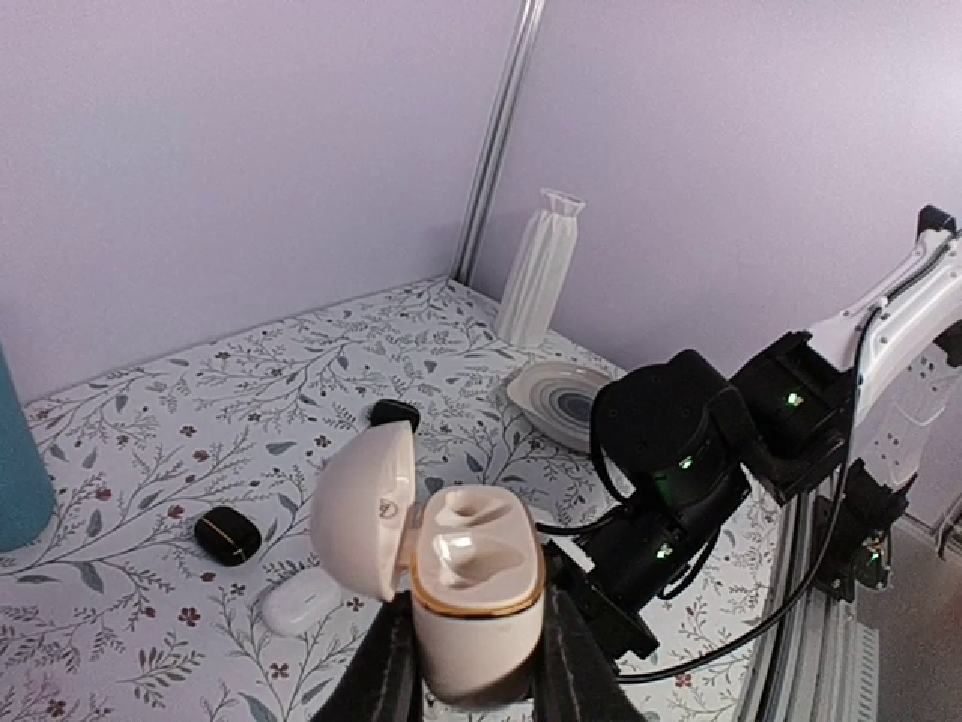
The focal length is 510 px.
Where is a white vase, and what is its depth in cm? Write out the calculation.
Pixel: (535, 279)
Opposite edges: (514, 345), (564, 193)
Size in the image = sqrt((564 - 514)**2 + (345 - 193)**2) = 160 px
True size ~ 24.3 cm
Depth = focal length * true size / size in the image = 510 * 24.3 / 160 = 77.5 cm
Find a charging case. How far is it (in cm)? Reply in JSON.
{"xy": [472, 557], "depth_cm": 8.0}
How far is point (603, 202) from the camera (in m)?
0.813
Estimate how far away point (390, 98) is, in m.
0.656
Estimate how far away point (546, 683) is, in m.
0.063
